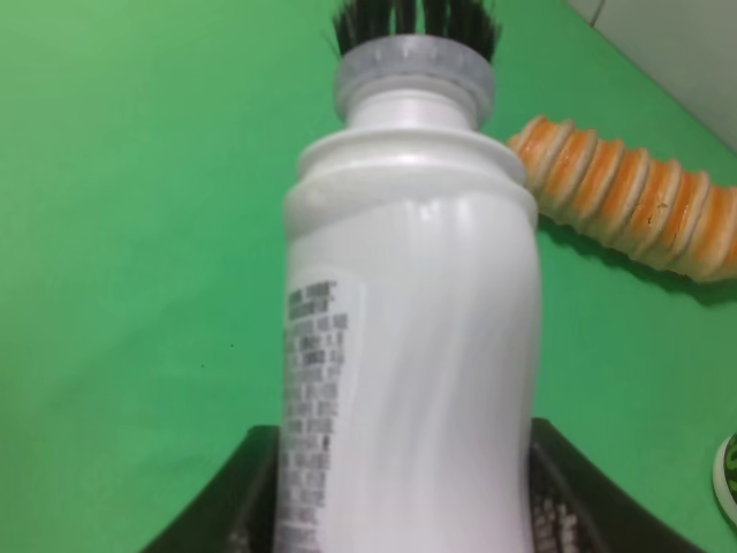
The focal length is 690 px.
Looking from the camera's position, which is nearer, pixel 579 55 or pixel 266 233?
pixel 266 233

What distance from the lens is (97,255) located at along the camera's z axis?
0.33 m

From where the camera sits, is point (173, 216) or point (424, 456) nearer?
point (424, 456)

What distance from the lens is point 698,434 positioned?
330 millimetres

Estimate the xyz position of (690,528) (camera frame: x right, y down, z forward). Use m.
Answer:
(0.143, 0.109, 0.310)

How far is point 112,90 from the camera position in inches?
14.72

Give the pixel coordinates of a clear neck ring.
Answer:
[415,70]

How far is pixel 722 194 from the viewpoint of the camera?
1.159 feet

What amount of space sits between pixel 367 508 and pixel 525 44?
0.40m

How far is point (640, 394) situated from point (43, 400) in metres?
0.27

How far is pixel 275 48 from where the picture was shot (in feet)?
1.34

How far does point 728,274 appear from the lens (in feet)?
1.16

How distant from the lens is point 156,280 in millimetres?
325

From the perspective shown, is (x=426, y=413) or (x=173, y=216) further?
(x=173, y=216)

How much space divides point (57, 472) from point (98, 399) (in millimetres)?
33

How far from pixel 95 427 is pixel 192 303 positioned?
6.8cm

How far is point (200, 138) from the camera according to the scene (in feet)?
1.21

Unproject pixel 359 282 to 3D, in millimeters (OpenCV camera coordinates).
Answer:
(-1, 0, 92)
